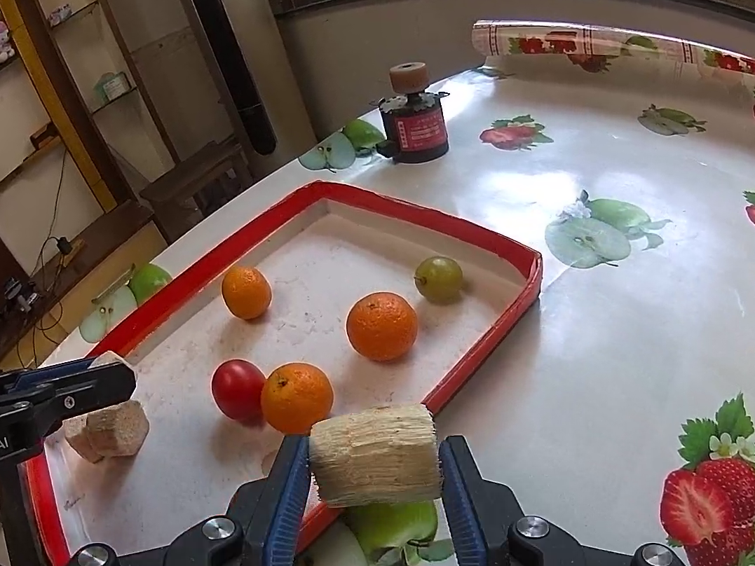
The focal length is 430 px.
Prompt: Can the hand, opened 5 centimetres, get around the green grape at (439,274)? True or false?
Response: true

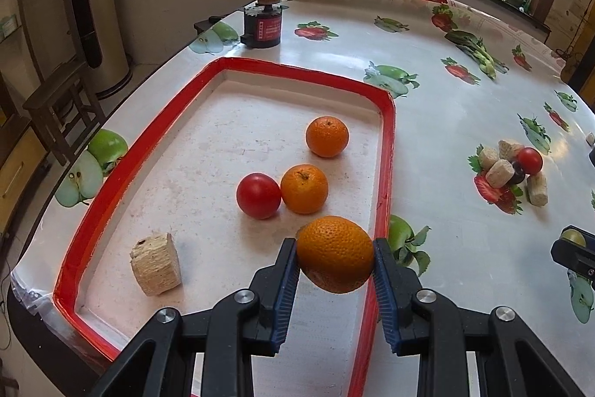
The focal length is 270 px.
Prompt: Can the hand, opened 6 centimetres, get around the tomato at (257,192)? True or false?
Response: true

